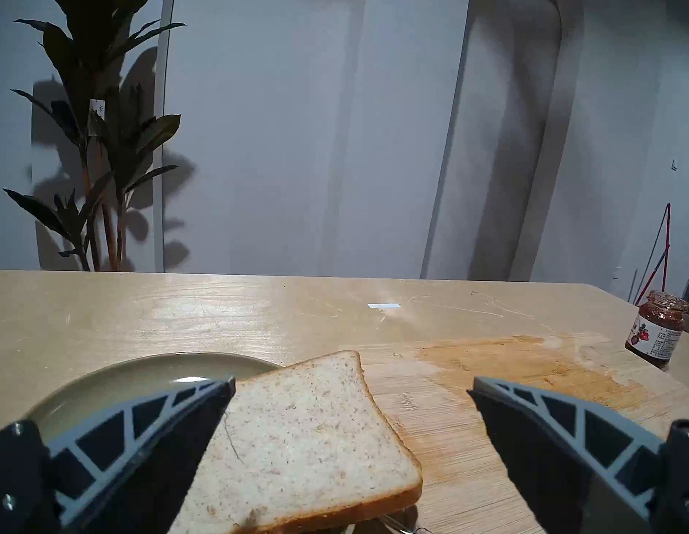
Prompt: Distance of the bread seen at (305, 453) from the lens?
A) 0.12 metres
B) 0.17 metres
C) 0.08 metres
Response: B

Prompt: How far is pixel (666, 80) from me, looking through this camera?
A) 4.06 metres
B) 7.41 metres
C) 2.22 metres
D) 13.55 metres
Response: C

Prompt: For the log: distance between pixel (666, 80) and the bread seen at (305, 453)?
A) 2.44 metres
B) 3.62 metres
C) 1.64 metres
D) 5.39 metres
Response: B

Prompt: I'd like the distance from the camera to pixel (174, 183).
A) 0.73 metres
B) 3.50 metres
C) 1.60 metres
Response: C

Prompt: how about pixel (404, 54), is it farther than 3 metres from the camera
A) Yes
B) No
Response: B

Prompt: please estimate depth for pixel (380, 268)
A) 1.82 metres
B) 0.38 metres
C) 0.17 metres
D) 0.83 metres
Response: A

